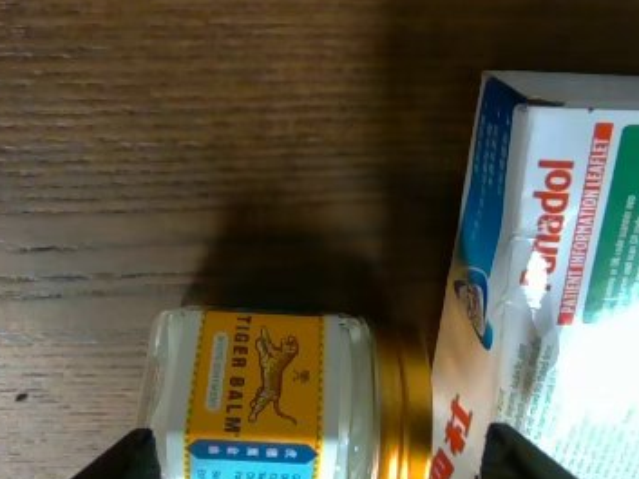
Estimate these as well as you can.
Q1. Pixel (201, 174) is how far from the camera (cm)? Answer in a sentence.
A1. The distance between the lens and pixel (201, 174) is 11.7 cm.

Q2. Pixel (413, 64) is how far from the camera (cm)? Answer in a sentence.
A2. The distance between the lens and pixel (413, 64) is 11.0 cm.

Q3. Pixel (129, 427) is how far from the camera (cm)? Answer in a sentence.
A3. The distance between the lens and pixel (129, 427) is 14.4 cm.

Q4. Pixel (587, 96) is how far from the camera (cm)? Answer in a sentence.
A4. The distance between the lens and pixel (587, 96) is 9.1 cm.

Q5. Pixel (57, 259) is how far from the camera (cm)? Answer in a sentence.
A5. The distance between the lens and pixel (57, 259) is 12.3 cm.

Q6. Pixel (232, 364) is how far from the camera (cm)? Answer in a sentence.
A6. The distance between the lens and pixel (232, 364) is 10.6 cm.

